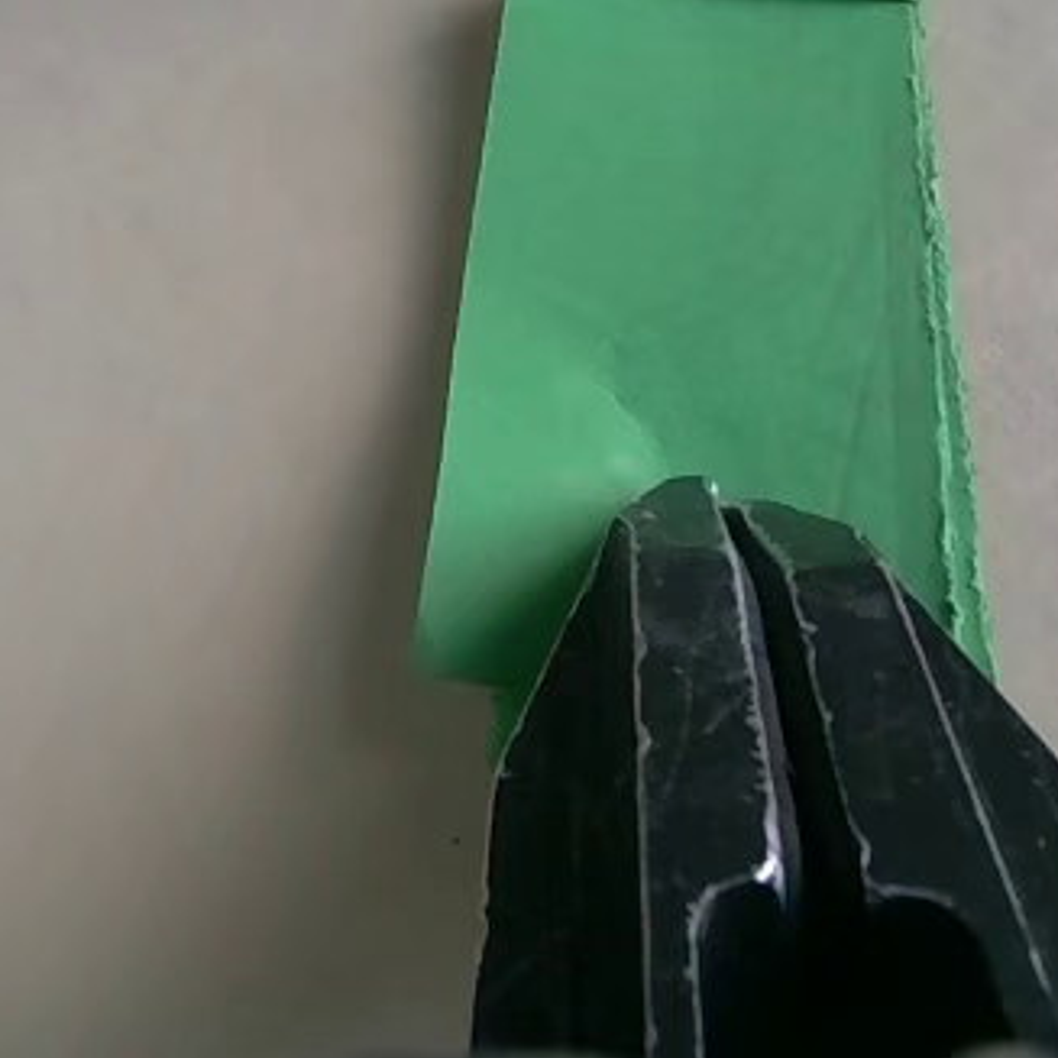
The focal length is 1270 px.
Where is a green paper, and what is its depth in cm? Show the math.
Pixel: (710, 263)
Opposite edges: (476, 208), (934, 167)
Apparent size = √((934 - 476)² + (208 - 167)²) = 460 px
Actual size ≈ 4.4 cm
Depth = focal length · actual size / apparent size = 1270 · 4.4 / 460 = 12.1 cm
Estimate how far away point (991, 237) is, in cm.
12.2
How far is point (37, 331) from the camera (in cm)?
12.1
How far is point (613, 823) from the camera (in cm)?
6.0
